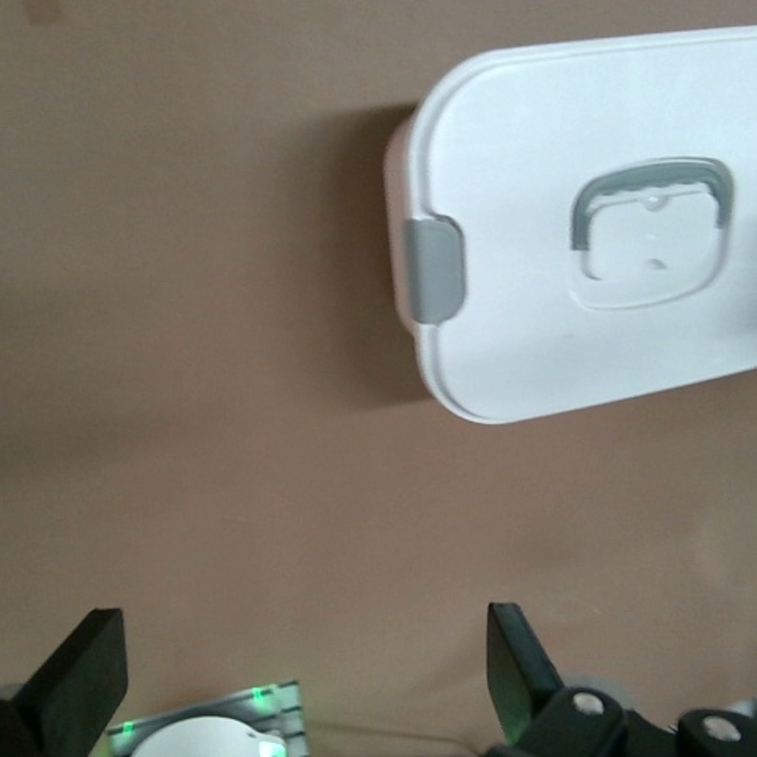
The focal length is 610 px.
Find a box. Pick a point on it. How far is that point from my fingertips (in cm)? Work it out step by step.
Where the fingertips would meet: pixel (310, 616), depth ~ 16.4 cm
Box: pixel (724, 317), depth ~ 45.0 cm
Ahead = object depth - fingertip depth = 45.0 - 16.4 = 28.6 cm
Right of the fingertips ~ 28.9 cm
Down from the fingertips ~ -11.2 cm
Distance = sqrt(ahead**2 + right**2 + down**2) = sqrt(28.6**2 + 28.9**2 + (-11.2)**2) = 42.2 cm
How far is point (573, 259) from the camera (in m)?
0.403
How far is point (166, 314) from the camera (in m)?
0.500
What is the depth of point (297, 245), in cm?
50.7
